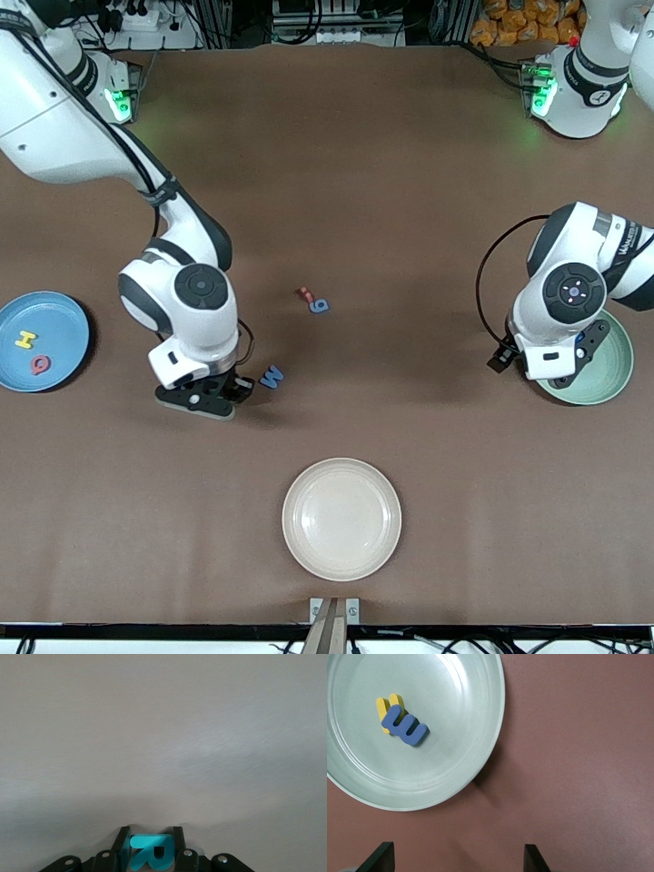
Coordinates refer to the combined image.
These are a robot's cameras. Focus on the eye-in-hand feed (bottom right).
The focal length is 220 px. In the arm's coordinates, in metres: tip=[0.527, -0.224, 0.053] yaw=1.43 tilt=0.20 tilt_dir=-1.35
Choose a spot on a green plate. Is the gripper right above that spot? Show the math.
Green plate: at (477, 717)
Where the gripper would land: (474, 824)
Offset right in the picture ≈ 0.007 m
Offset up in the picture ≈ 0.103 m
Picture right, in the arm's axes = (cos(yaw), sin(yaw)) = (cos(1.43), sin(1.43)) = (0.140, 0.990)
Picture up, in the arm's axes = (-sin(yaw), cos(yaw)) = (-0.990, 0.140)
Move = offset right * picture right + offset up * picture up = 0.007 * (0.140, 0.990) + 0.103 * (-0.990, 0.140) = (-0.101, 0.021) m
Target = tip + move = (0.527, -0.224) + (-0.101, 0.021) = (0.426, -0.203) m
Length of the move = sqrt((-0.101)^2 + 0.021^2) = 0.103 m
Lined up (within 0.02 m)? 0.103 >= 0.02, so no
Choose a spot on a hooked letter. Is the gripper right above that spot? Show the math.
Hooked letter: at (384, 707)
Where the gripper would land: (474, 824)
Offset right in the picture ≈ -0.081 m
Offset up in the picture ≈ 0.115 m
Picture right, in the arm's axes = (cos(yaw), sin(yaw)) = (cos(1.43), sin(1.43)) = (0.140, 0.990)
Picture up, in the arm's axes = (-sin(yaw), cos(yaw)) = (-0.990, 0.140)
Move = offset right * picture right + offset up * picture up = -0.081 * (0.140, 0.990) + 0.115 * (-0.990, 0.140) = (-0.125, -0.064) m
Target = tip + move = (0.527, -0.224) + (-0.125, -0.064) = (0.402, -0.288) m
Length of the move = sqrt((-0.125)^2 + (-0.064)^2) = 0.140 m
Lined up (within 0.02 m)? 0.140 >= 0.02, so no
